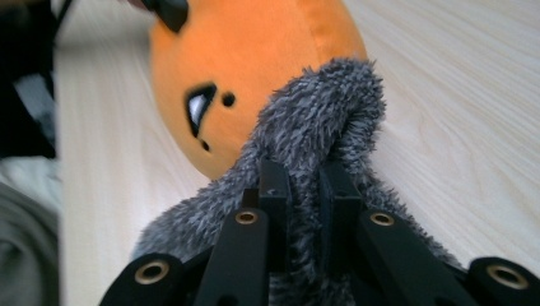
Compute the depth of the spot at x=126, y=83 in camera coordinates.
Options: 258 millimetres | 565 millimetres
258 millimetres
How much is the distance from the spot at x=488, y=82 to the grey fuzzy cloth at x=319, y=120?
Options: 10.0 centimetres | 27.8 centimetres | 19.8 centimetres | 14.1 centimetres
19.8 centimetres
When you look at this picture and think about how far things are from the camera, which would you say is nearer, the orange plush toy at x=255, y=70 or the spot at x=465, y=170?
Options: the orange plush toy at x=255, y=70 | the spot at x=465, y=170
the orange plush toy at x=255, y=70
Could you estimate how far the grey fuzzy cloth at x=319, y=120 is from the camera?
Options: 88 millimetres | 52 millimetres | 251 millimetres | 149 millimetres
88 millimetres
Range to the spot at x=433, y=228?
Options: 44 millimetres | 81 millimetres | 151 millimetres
151 millimetres
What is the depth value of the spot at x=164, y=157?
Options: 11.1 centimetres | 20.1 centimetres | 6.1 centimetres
20.1 centimetres
